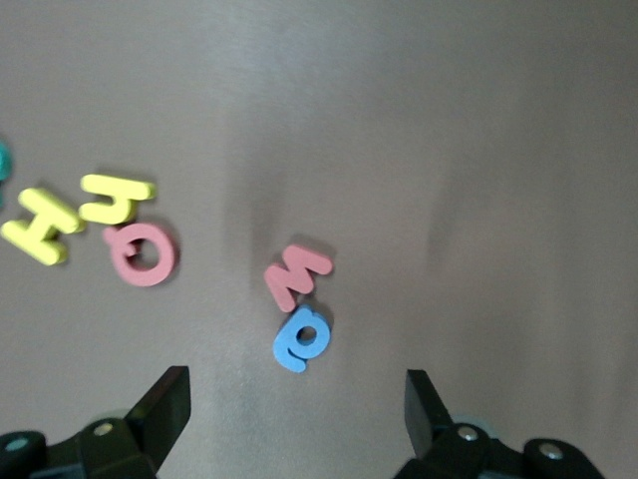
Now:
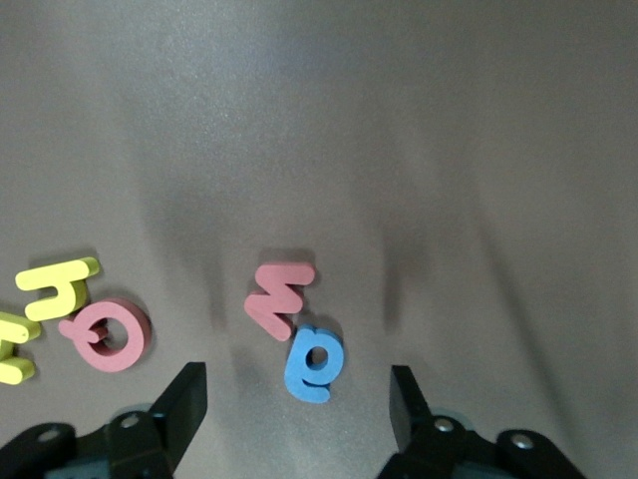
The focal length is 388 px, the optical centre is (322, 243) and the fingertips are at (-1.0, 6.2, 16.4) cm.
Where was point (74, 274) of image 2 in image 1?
[134, 194]
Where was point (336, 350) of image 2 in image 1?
[324, 335]
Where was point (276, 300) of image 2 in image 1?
[292, 278]
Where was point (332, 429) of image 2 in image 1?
[295, 395]
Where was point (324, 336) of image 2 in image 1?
[319, 320]
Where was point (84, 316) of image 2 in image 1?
[128, 231]
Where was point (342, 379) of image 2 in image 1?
[320, 359]
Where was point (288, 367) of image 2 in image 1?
[280, 335]
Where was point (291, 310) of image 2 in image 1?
[301, 290]
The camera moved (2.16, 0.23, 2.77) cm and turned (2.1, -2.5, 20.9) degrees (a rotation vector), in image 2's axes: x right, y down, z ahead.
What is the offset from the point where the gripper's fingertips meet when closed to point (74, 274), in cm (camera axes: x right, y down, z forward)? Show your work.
Same point in image 1: (134, 194)
Lens distortion: small
Corrected for the turn = (134, 194) rotated by (-2.1, 2.5, -20.9) degrees = (152, 275)
Shift in x = 152 - 74 = 78 px
Pixels from centre = 152 - 322 = -170 px
Depth = (focal length * move right - pixels from centre * move ahead) / shift = (388 * 2.16 - (-170) * 2.77) / 78 = (838.08 - (-470.9)) / 78 = 1308.98 / 78 = 16.8 cm
Right of the camera ≈ -10.9 cm
Down from the camera ≈ 1.4 cm
Offset = (right, down, depth) - fingertips = (-10.9, 1.4, 16.8) - (-1.0, 6.2, 16.4) = (-9.9, -4.8, 0.4) cm
Would the fingertips close on that exact spot? no
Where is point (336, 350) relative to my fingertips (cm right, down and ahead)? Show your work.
Same point in image 1: (324, 335)
Lens distortion: small
Corrected for the turn = (324, 335) rotated by (-2.1, 2.5, -20.9) degrees = (376, 340)
Shift in x = 376 - 336 = 40 px
Pixels from centre = 376 - 322 = 54 px
Depth = (focal length * move right - pixels from centre * move ahead) / shift = (388 * 2.16 - 54 * 2.77) / 40 = (838.08 - 149.58) / 40 = 688.5 / 40 = 17.2 cm
Right of the camera = (x - centre x) * depth / focal length = (336 - 322) * 17.2 / 388 = 0.6 cm
Down from the camera = (y - centre y) * depth / focal length = (350 - 243) * 17.2 / 388 = 4.7 cm
Offset = (right, down, depth) - fingertips = (0.6, 4.7, 17.2) - (-1.0, 6.2, 16.4) = (1.6, -1.5, 0.8) cm
Would the fingertips close on that exact spot? maybe
